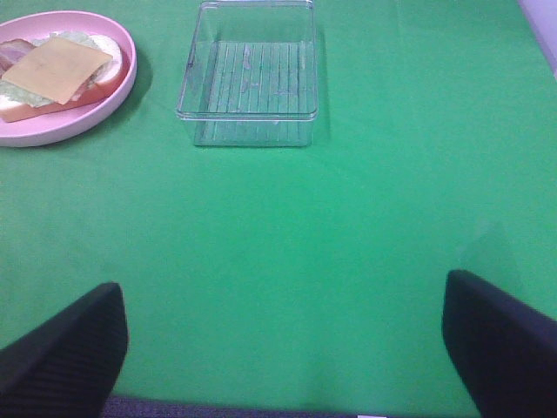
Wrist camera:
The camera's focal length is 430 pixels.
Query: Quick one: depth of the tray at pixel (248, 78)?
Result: 19.7in.
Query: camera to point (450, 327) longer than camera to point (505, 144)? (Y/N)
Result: N.
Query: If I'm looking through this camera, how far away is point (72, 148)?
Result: 17.5in.
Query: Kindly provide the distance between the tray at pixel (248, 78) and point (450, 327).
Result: 16.9in.
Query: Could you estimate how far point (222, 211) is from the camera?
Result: 15.7in.
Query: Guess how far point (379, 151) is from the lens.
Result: 17.2in.
